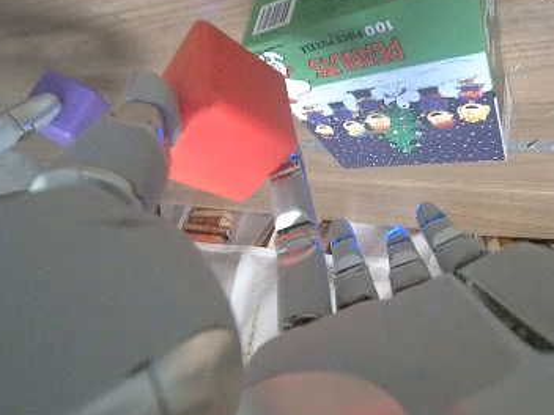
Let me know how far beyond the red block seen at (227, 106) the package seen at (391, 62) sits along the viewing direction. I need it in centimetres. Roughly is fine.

7

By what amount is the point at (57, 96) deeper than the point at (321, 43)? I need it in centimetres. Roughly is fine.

9

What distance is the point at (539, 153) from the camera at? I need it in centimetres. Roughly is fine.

31

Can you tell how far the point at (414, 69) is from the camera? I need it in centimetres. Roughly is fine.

20

